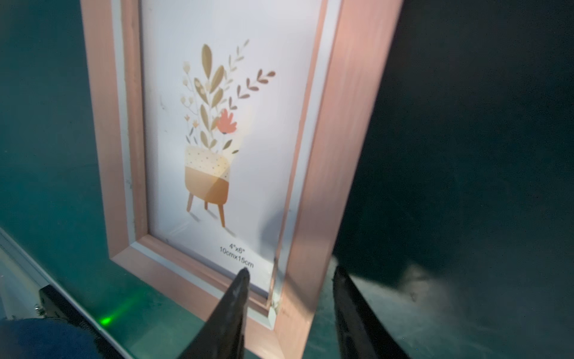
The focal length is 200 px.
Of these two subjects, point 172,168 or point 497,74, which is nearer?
point 497,74

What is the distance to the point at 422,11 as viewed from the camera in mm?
70

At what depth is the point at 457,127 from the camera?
0.074m

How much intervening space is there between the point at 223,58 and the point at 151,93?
49 millimetres

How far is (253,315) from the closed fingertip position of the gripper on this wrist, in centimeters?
2.9

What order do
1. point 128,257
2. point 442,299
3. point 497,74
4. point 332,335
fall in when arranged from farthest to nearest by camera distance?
1. point 128,257
2. point 332,335
3. point 442,299
4. point 497,74

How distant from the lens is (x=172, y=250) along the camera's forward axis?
12.9 cm

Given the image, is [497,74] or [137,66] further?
[137,66]

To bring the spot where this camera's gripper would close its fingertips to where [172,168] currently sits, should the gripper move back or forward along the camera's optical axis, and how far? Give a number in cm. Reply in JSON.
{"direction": "forward", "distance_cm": 2.1}

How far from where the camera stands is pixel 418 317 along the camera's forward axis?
0.094m

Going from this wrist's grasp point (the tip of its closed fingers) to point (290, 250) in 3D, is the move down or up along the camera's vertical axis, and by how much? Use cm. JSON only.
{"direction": "up", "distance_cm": 2.1}

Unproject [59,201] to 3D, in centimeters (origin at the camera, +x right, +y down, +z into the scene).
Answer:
(-21.7, 2.2, 19.2)

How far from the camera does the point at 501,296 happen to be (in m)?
0.081

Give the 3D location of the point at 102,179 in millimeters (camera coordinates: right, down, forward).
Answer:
(-116, 1, 127)

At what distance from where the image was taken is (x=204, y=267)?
0.122m

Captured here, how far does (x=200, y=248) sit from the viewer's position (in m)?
0.121

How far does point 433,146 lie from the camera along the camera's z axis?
3.09 inches

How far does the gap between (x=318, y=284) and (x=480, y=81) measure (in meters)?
0.094

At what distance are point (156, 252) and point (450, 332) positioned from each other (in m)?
0.163

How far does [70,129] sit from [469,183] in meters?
0.257

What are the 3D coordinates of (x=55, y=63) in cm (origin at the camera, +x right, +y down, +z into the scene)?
(-16.8, -7.7, 14.6)

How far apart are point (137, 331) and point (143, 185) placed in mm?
162

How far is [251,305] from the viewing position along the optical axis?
108 mm

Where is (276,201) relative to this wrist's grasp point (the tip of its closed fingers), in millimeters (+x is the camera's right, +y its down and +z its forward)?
(-5, -40, 2)

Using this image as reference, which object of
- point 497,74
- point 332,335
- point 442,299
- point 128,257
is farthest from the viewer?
point 128,257

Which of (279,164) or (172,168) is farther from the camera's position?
(172,168)
